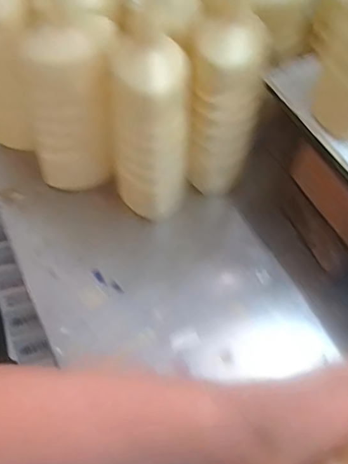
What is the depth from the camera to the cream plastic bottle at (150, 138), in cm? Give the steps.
Edges: (152, 36), (152, 221)
True span across the view ≈ 18.7 cm
Span in the image = 221 − 36 = 185 px
Focal length ≈ 490 px
Distance = focal length × true span ÷ span in the image = 490 × 18.7 ÷ 185 = 49.5 cm
